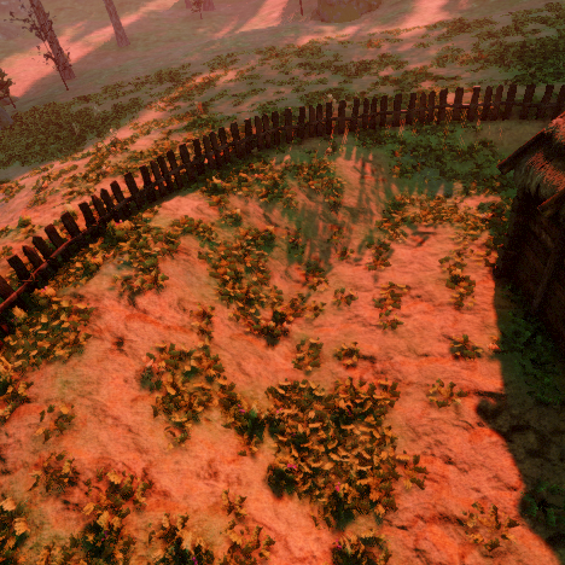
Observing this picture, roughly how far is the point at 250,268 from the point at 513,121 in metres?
12.8

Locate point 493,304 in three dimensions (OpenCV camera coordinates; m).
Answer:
(5.78, 0.67, 10.72)

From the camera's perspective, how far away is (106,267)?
9941 millimetres

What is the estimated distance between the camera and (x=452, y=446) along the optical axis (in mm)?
7856

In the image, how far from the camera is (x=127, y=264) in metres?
10.2

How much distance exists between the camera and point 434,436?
26.5 ft

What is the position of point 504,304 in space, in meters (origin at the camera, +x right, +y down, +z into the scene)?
(6.04, 0.66, 10.65)

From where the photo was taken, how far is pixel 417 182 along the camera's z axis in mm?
16286

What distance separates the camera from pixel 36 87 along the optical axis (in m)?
39.2

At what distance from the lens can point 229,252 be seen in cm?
1216

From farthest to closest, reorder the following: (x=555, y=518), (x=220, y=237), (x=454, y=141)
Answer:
(x=454, y=141)
(x=220, y=237)
(x=555, y=518)

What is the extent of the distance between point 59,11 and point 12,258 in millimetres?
66906

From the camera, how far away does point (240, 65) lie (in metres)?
31.7

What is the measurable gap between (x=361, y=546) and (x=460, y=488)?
2263 mm

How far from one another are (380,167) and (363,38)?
73.4 feet

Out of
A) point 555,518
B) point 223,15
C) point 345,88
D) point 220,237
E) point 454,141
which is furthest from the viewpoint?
point 223,15

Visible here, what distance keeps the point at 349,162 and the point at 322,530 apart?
531 inches

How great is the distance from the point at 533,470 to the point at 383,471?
9.26 ft

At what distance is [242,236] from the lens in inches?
508

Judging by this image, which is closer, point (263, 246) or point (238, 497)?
point (238, 497)

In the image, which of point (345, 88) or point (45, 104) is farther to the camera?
point (45, 104)

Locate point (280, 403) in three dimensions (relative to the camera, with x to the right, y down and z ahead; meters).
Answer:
(-0.05, 3.02, 9.27)

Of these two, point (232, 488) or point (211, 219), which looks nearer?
point (232, 488)
